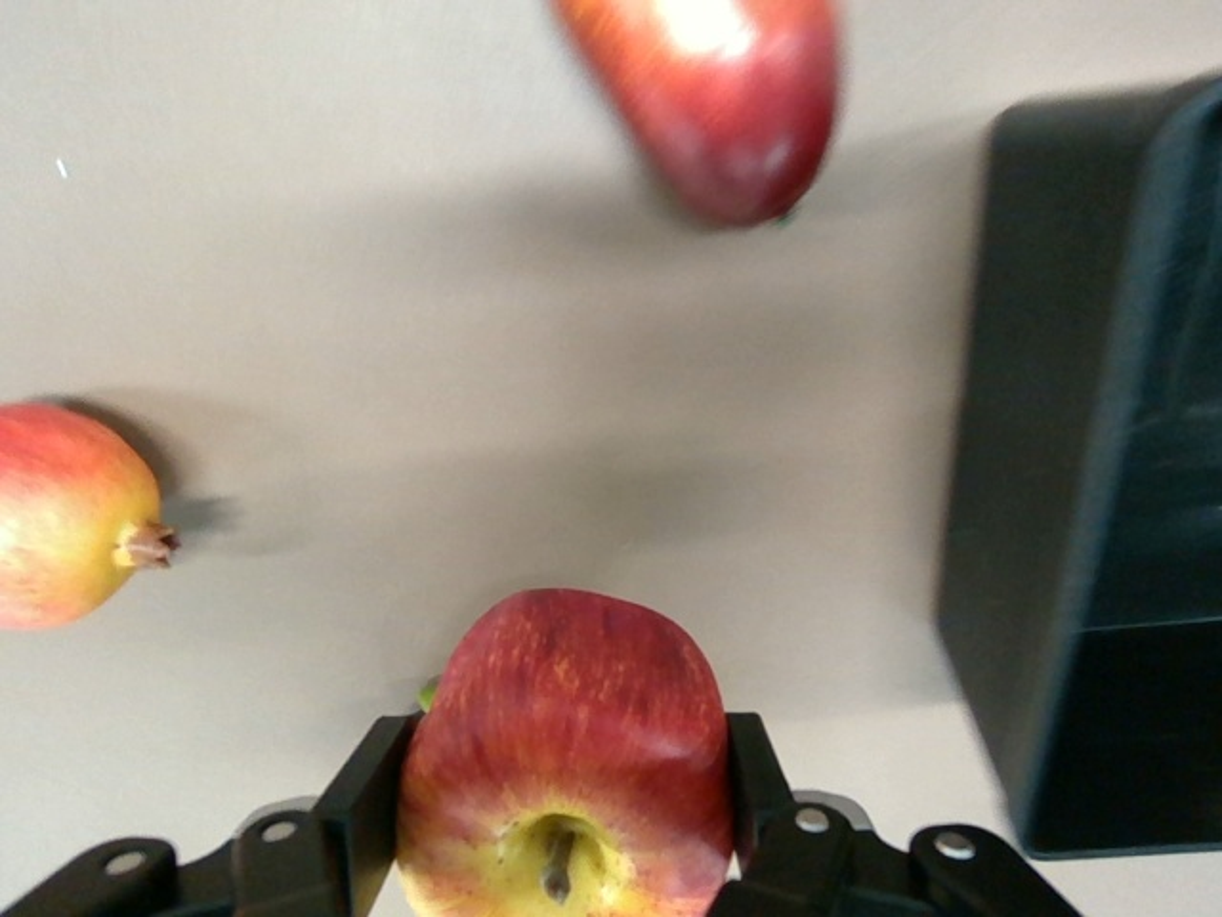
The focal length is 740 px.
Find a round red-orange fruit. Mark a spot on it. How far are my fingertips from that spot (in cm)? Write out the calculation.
Where the fingertips would meet: at (570, 746), depth ~ 16.4 cm
Round red-orange fruit: at (58, 516), depth ~ 23.9 cm
Ahead = object depth - fingertip depth = 23.9 - 16.4 = 7.5 cm
Right of the fingertips ~ -17.2 cm
Down from the fingertips ~ -4.6 cm
Straight-line distance = sqrt(ahead**2 + right**2 + down**2) = sqrt(7.5**2 + (-17.2)**2 + (-4.6)**2) = 19.3 cm
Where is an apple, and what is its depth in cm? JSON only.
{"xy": [568, 782], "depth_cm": 12.4}
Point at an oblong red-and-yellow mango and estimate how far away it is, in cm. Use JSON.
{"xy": [716, 86], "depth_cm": 18.1}
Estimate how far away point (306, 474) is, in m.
0.292
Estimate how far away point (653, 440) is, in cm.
28.5
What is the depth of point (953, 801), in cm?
38.2
